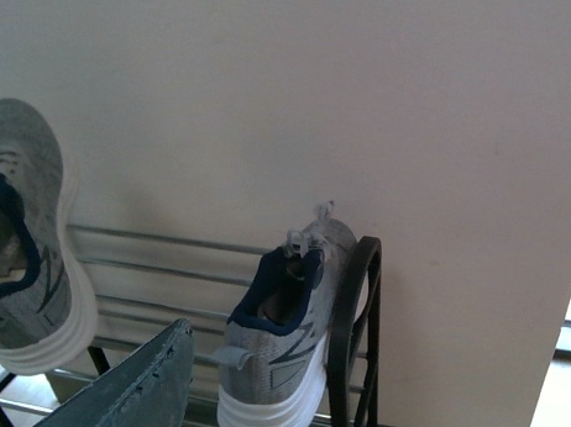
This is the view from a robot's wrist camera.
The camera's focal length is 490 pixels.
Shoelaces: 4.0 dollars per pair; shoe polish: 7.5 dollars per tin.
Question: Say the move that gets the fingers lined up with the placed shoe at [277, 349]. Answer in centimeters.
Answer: Along its own axes, the gripper should go toward the placed shoe at [277, 349] by 7.1 cm to the left and 20.6 cm down.

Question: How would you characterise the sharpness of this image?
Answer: Somewhat soft and grainy

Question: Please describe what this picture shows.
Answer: The picture shows two grey shoes with white soles at a rack of metal bars with a black end frame, in front of a plain pale wall.

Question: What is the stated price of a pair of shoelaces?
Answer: 4.0 dollars

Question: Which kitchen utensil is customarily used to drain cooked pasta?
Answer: A colander

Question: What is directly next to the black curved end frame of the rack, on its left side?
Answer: A grey shoe with a navy blue collar is next to the frame.

